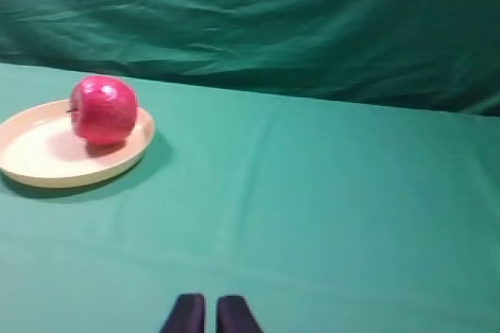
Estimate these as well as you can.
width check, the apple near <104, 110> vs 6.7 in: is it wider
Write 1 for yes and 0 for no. 0
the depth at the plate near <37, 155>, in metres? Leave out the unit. 0.600
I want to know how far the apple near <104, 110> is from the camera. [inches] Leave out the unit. 22.0
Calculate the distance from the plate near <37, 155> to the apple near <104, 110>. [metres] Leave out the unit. 0.104
